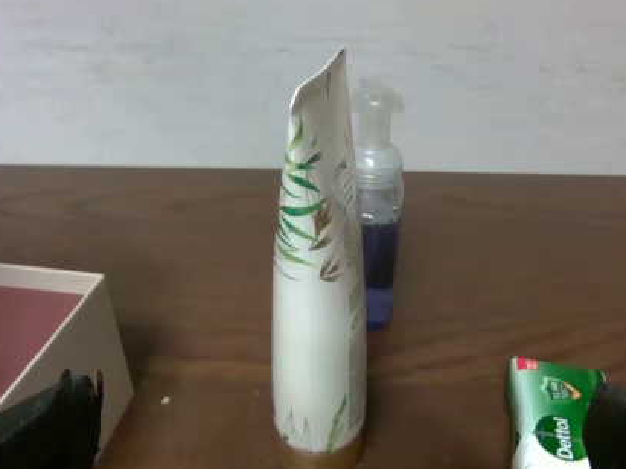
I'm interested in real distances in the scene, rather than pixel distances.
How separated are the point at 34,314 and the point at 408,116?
441 millimetres

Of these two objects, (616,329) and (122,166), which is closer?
(616,329)

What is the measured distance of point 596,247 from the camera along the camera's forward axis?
0.466 m

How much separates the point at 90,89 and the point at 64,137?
71 millimetres

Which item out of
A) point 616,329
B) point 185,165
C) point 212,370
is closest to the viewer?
point 212,370

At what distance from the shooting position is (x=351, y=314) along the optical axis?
0.216m

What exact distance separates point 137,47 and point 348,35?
22.7 cm

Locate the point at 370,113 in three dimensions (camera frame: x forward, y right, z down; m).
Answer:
(0.326, 0.039, -0.080)

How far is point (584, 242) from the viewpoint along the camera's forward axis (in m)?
0.474

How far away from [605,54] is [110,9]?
0.541 meters

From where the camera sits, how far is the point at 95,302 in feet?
0.877

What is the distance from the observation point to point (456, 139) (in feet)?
1.942

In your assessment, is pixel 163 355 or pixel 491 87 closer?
pixel 163 355

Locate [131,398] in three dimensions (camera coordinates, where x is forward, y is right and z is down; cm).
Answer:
(31.0, -11.1, 10.1)

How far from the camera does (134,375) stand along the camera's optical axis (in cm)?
32.7

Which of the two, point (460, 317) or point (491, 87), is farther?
point (491, 87)

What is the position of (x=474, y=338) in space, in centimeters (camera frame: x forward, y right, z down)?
(35.7, 11.9, 7.7)

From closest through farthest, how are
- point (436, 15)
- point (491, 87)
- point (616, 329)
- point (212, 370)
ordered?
point (212, 370)
point (616, 329)
point (436, 15)
point (491, 87)

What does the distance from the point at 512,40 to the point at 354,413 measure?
18.28 inches

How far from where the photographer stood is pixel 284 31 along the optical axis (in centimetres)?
53.2

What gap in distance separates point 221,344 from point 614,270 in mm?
351

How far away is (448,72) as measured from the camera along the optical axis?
552 millimetres

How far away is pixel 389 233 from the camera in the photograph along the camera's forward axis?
32.6 cm
